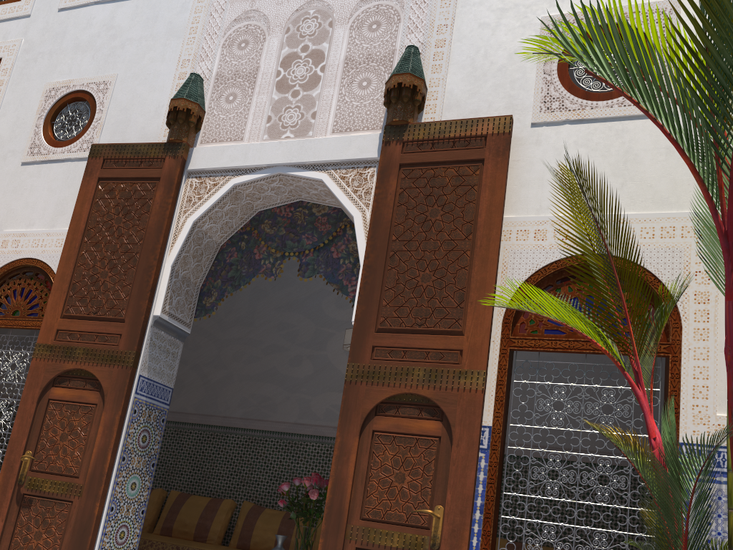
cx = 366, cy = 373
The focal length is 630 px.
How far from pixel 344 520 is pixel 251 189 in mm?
1758

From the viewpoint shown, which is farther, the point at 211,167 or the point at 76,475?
the point at 211,167

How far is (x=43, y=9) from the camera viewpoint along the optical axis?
4048 mm

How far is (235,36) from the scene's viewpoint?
3.41 meters

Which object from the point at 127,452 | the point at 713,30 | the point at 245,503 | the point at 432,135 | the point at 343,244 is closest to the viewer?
the point at 713,30

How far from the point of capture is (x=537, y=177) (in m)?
2.63

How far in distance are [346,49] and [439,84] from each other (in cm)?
58

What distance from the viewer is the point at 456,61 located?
9.56ft

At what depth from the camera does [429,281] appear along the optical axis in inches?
102

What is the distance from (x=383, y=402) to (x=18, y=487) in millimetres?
1801

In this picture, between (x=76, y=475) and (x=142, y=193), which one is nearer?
(x=76, y=475)

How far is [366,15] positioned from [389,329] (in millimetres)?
1720

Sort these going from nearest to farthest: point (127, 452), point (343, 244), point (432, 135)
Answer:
point (432, 135)
point (127, 452)
point (343, 244)

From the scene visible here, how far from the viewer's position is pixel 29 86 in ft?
12.7

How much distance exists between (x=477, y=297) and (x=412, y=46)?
1.33 metres

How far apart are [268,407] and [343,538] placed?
3082 millimetres

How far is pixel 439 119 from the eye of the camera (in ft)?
9.36

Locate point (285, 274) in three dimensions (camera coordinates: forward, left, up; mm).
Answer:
(5687, 737, 902)

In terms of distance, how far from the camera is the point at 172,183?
318 centimetres

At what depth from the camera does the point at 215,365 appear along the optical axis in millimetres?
5658

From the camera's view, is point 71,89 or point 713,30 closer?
point 713,30

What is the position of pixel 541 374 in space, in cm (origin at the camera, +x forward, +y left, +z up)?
(471, -131, 0)

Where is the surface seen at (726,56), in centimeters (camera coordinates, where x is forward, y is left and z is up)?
(136, -78, 69)
